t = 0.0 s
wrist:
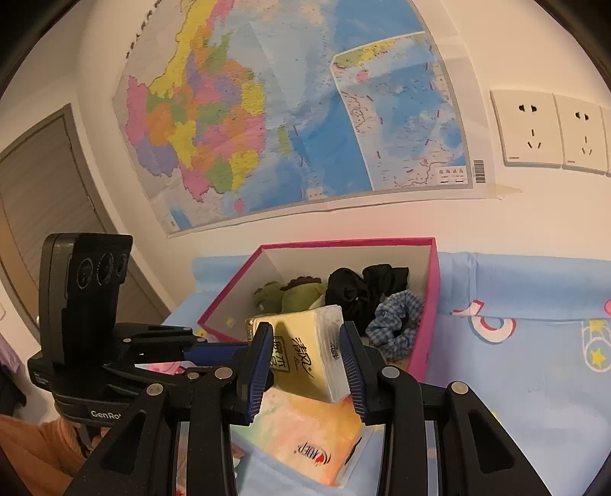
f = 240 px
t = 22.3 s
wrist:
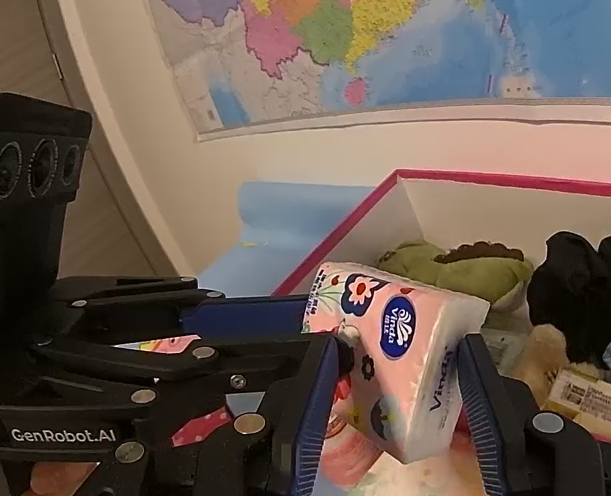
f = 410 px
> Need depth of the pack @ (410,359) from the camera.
approximately 11.0 cm
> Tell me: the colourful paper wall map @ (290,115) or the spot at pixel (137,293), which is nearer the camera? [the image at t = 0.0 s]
the colourful paper wall map @ (290,115)
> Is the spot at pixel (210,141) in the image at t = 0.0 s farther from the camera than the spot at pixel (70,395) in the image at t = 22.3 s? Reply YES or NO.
YES
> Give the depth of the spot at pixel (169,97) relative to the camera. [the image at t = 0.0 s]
approximately 34.6 cm
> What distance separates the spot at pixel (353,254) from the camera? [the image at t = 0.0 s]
approximately 31.5 cm
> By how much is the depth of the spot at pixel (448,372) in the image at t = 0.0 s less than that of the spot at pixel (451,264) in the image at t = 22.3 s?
8.4 cm
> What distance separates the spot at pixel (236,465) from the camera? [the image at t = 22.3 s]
approximately 7.1 cm
